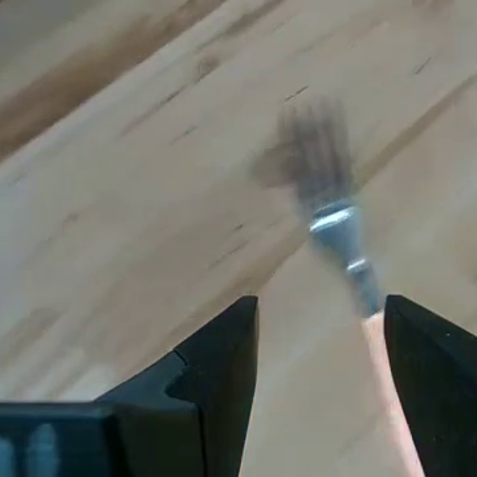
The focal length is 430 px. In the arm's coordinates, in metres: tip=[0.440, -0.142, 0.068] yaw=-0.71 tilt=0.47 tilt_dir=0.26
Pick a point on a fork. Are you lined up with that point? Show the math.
Fork: at (313, 127)
Going straight down, the gripper lands at: (264, 292)
Error right in the picture ≈ 0.021 m
Error up in the picture ≈ 0.071 m
Picture right, in the arm's axes = (cos(yaw), sin(yaw)) = (cos(-0.71), sin(-0.71)) = (0.758, -0.652)
Picture up, in the arm's axes = (-sin(yaw), cos(yaw)) = (0.652, 0.758)
Move = error right * picture right + error up * picture up = 0.021 * (0.758, -0.652) + 0.071 * (0.652, 0.758) = (0.062, 0.040) m
New position = tip + move = (0.440, -0.142) + (0.062, 0.040) = (0.502, -0.102) m
Length of the move = sqrt(0.062^2 + 0.040^2) = 0.074 m
Lined up (within 0.02 m)? 0.074 >= 0.02, so no
